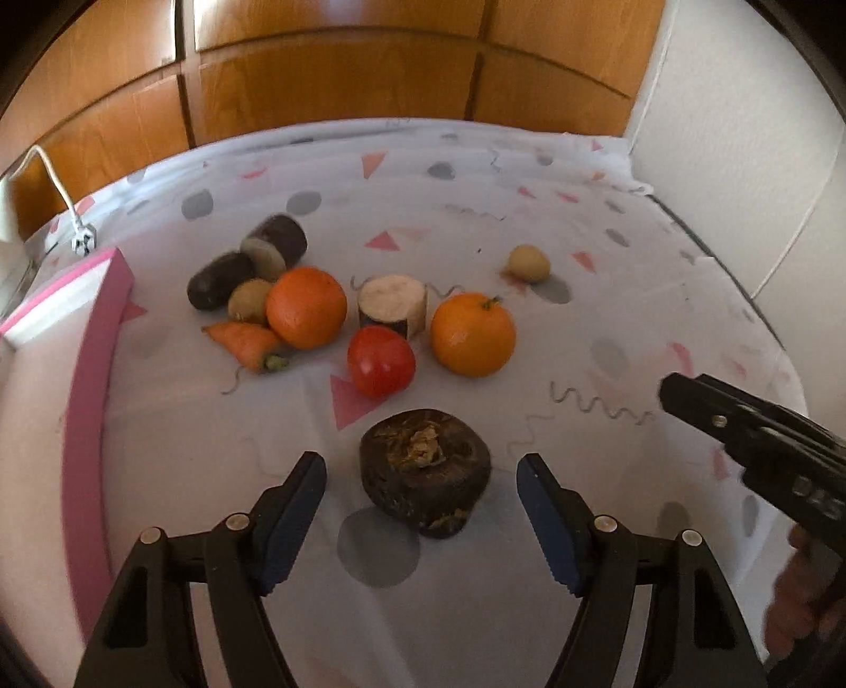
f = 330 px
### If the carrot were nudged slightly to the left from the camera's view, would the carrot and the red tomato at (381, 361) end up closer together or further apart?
further apart

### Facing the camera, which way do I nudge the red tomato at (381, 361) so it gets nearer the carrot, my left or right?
right

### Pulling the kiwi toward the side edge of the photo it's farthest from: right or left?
right

